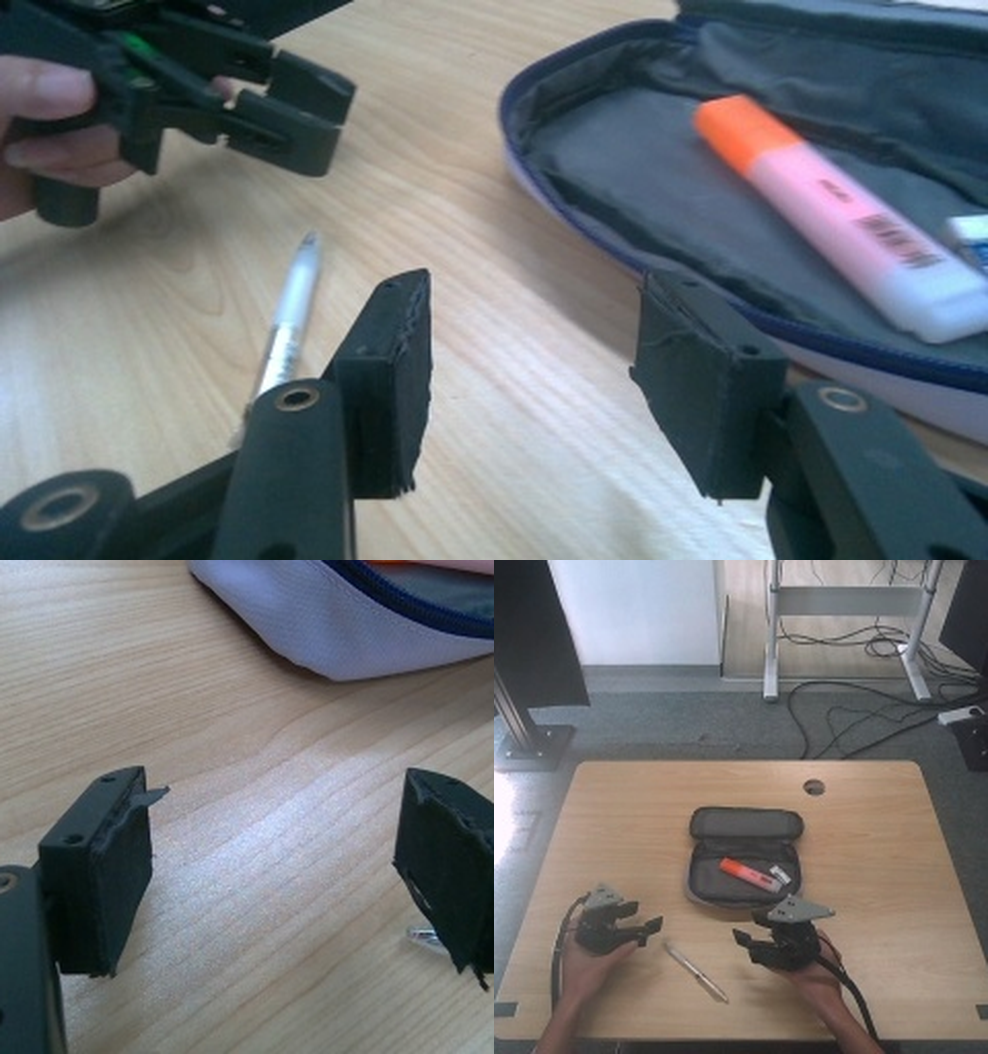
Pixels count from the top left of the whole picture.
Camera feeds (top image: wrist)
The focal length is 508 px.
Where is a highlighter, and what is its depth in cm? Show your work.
Position in the image: (835, 220)
Edge pixels: (695, 115), (979, 331)
Size in pixels = √((979 - 695)² + (331 - 115)²) = 357 px
Actual size ≈ 12.0 cm
Distance = focal length × actual size / size in pixels = 508 × 12.0 / 357 = 17.1 cm
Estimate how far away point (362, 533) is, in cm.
14.2
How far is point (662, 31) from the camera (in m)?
0.245
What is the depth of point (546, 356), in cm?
16.9
